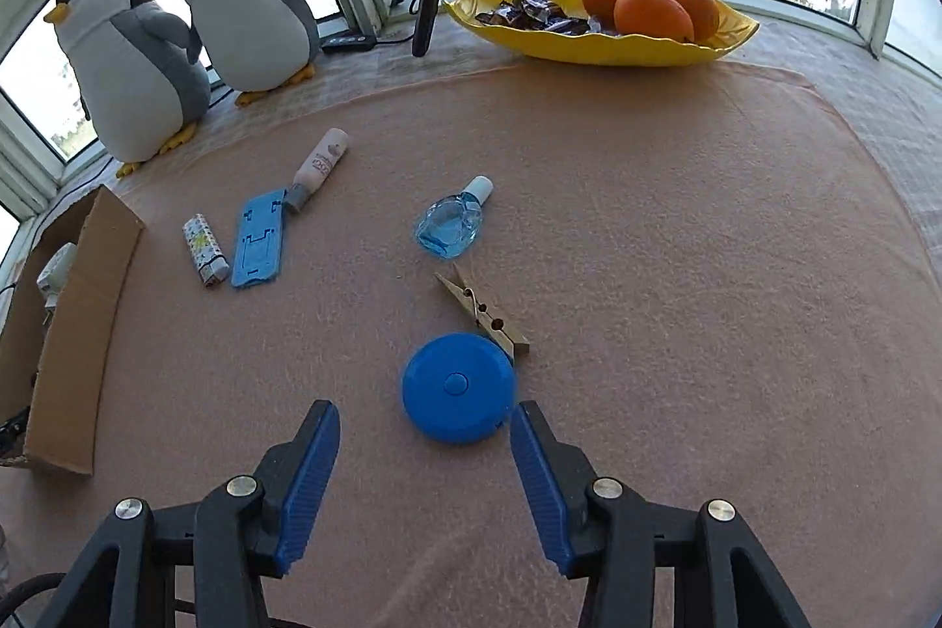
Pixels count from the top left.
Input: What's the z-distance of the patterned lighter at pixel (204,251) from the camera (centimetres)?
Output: 26.3 centimetres
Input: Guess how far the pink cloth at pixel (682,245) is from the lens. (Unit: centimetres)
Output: 18.7 centimetres
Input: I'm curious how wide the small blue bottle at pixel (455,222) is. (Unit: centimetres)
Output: 2.9 centimetres
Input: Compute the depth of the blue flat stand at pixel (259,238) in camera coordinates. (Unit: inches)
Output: 10.2 inches
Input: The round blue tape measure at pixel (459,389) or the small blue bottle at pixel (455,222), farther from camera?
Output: The small blue bottle
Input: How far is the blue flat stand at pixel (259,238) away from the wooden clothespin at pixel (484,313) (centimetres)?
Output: 16.6 centimetres
